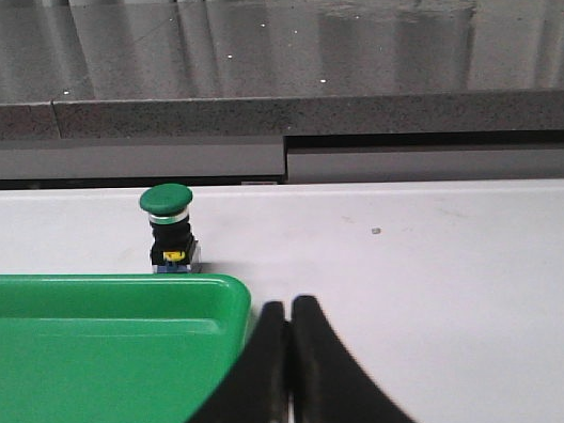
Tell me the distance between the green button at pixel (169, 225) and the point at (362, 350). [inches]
6.3 inches

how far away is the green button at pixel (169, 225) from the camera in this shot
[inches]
I'd estimate 15.0 inches.

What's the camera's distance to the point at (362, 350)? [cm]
Its depth is about 34.7 centimeters.

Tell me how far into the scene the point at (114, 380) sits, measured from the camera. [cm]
It's 33.4 centimeters away.

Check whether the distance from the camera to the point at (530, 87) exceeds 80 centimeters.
no

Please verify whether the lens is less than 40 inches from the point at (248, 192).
yes

